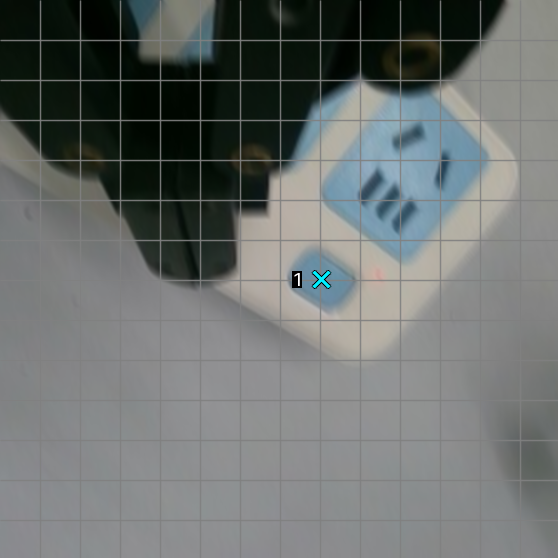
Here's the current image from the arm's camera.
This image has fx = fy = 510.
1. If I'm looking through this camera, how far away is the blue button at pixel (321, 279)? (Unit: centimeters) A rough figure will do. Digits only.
13
